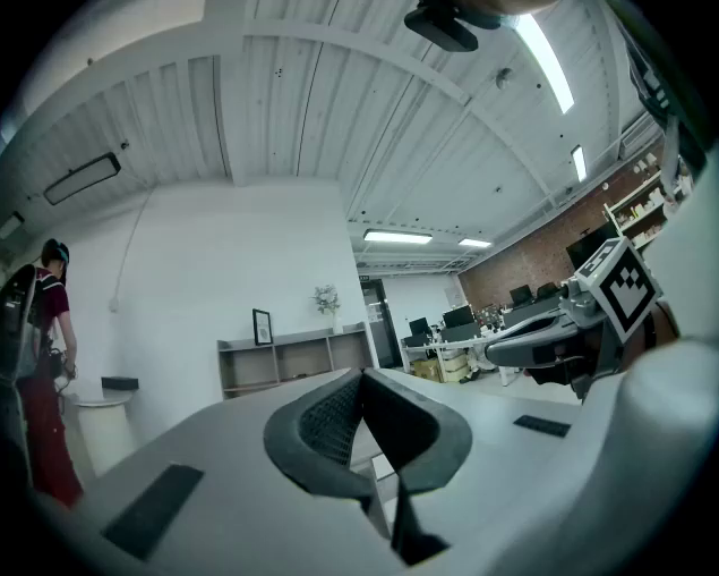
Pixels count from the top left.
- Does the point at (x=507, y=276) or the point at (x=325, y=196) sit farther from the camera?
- the point at (x=507, y=276)
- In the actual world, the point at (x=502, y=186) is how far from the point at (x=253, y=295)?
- 3.75 m
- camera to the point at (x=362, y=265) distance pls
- 3.94 m
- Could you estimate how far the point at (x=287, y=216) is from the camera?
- 1.35 m
